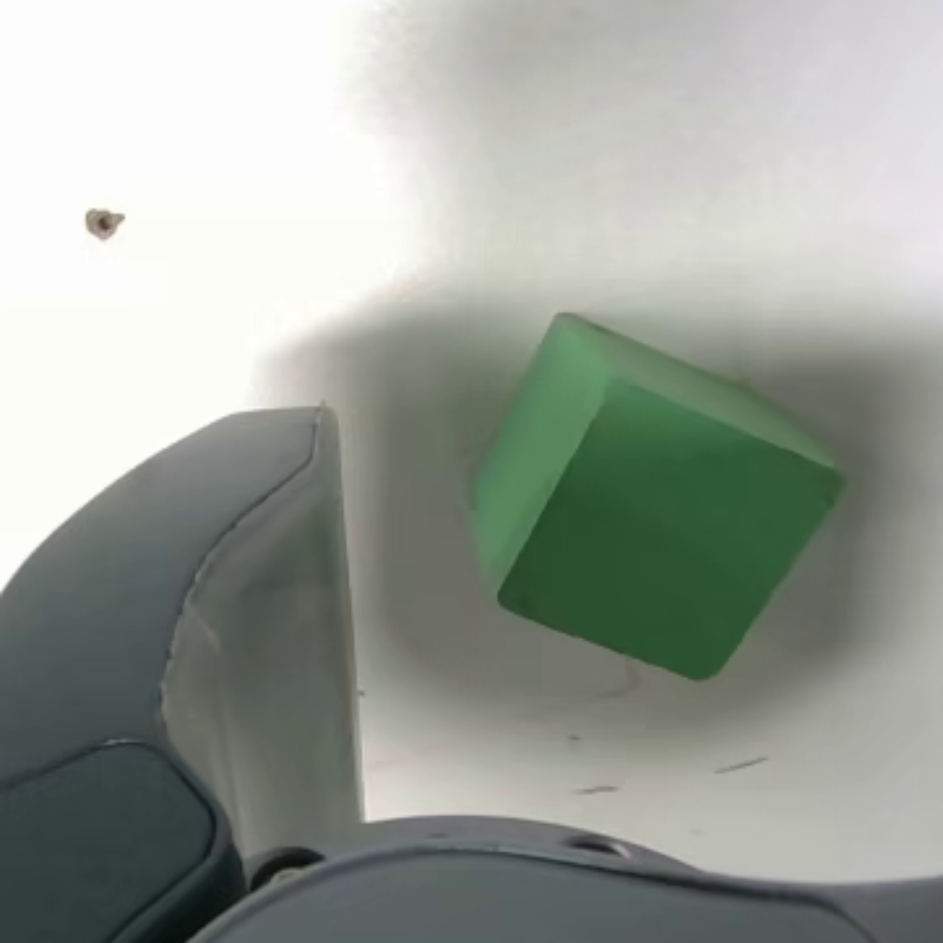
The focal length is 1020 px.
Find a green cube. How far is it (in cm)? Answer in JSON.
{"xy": [649, 498], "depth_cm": 15.1}
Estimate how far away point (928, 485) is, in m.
0.192
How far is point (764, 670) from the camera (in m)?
0.209
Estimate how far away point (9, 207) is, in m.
0.173
